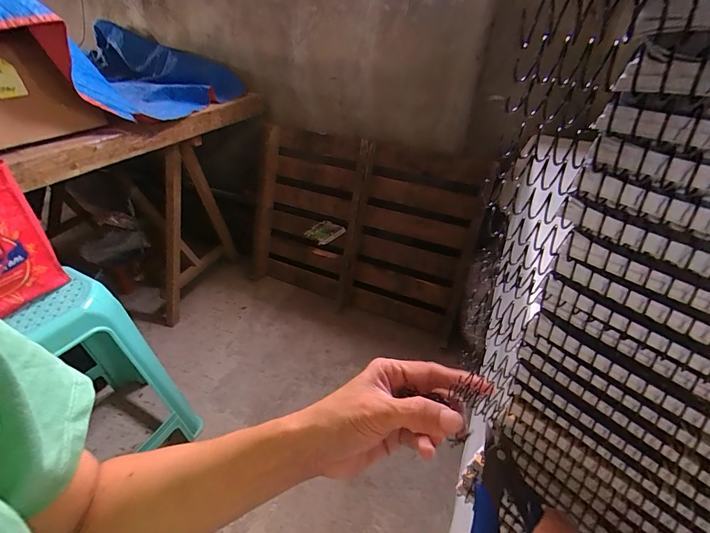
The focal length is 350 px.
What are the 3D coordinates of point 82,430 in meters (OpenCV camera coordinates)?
(-0.198, 0.118, 0.252)

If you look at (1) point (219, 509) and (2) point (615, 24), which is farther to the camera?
(1) point (219, 509)

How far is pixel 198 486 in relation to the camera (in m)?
0.247

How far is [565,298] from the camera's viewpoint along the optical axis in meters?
0.152

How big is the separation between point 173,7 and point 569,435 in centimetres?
186.9

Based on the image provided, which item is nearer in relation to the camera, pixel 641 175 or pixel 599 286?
pixel 641 175

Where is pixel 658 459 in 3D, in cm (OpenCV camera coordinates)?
(13.1, 8.3, 15.0)

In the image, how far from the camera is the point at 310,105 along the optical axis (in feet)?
4.616

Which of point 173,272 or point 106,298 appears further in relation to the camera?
point 173,272

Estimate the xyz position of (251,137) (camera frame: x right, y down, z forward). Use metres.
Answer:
(-0.447, -0.556, 1.502)

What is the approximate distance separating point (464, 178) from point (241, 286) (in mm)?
1081

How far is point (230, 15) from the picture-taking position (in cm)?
133.1

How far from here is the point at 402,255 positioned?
4.672ft

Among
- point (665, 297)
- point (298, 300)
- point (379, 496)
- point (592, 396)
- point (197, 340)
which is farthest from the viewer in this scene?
point (298, 300)

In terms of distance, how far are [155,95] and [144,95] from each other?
4.2 cm

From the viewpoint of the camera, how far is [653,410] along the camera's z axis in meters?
0.143

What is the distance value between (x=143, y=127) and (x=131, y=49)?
0.753m

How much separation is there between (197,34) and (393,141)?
3.025ft

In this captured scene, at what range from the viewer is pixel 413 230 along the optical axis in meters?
1.395

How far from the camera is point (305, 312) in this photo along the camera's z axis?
61.19 inches

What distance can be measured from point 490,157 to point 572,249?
119.8 cm

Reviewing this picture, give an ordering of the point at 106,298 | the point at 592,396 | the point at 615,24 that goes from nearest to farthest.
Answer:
1. the point at 615,24
2. the point at 592,396
3. the point at 106,298

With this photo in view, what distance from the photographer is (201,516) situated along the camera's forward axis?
9.78 inches
